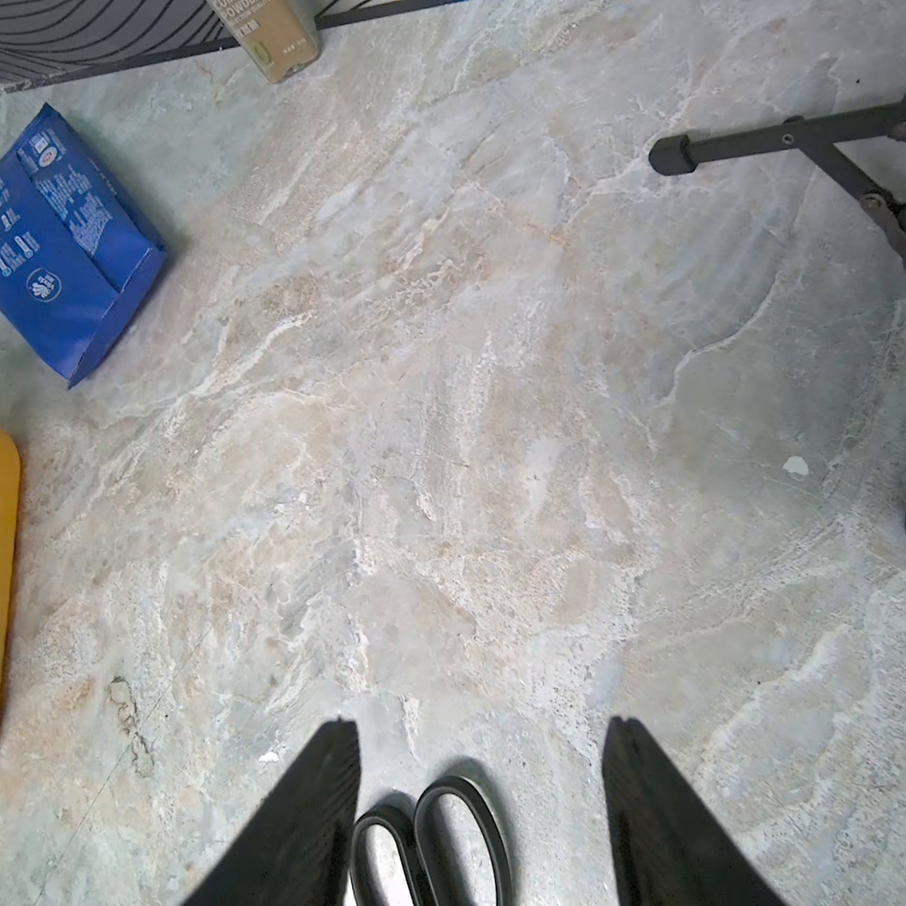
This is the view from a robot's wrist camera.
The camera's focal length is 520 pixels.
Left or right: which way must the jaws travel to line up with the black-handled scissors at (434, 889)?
Left

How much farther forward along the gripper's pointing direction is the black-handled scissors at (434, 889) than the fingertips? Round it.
5 centimeters

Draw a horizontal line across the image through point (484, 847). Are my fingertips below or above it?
Above

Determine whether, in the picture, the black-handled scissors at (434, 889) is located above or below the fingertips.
Below

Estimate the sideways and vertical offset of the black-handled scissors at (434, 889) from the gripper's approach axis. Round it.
Left by 1 centimeter, down by 16 centimeters

